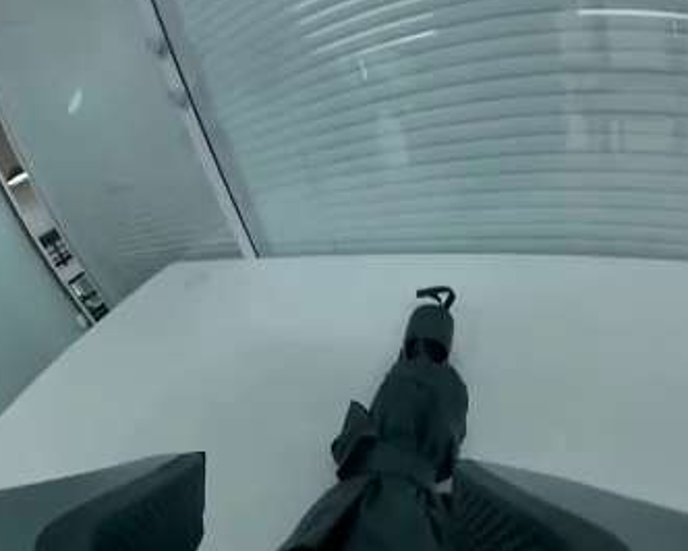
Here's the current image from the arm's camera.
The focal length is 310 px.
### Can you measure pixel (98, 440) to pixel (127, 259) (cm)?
I get 79.5 cm.

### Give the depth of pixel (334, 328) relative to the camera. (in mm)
Pixel (334, 328) sits about 338 mm away.

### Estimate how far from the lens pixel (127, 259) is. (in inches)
Depth: 35.6 in.

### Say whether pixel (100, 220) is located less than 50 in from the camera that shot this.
yes

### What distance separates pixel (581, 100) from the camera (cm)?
Depth: 27.2 cm.

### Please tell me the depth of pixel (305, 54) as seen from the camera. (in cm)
Roughly 38.0 cm from the viewpoint.

